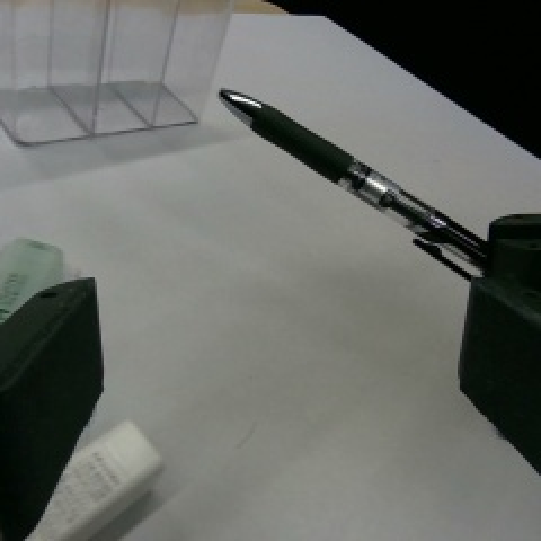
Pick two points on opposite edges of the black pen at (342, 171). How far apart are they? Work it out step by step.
Real size ≈ 11.8 cm
Edges: (220, 90), (483, 265)
Size in pixels = sqrt((483 - 220)^2 + (265 - 90)^2) = 316 px
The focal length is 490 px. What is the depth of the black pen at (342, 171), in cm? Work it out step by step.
Distance from the camera = focal length * real size / size in pixels = 490 * 11.8 / 316 = 18.3 cm
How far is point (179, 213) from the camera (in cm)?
26.6
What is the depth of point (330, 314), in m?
0.247
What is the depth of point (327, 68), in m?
0.499
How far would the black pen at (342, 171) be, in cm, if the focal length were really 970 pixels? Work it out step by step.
Distance from the camera = focal length * real size / size in pixels = 970 * 11.8 / 316 = 36.2 cm
